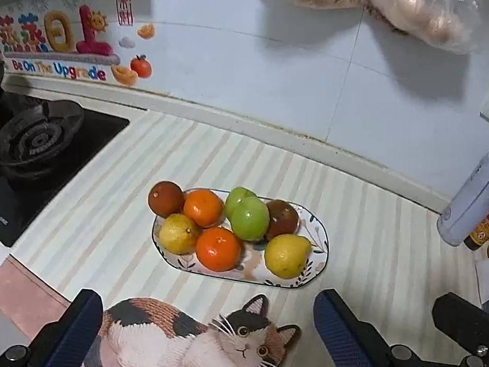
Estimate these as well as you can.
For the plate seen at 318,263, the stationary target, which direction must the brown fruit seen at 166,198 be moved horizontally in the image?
right
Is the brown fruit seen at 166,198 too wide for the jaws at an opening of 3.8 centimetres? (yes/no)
Yes
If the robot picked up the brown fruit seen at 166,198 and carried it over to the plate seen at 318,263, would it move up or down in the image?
down
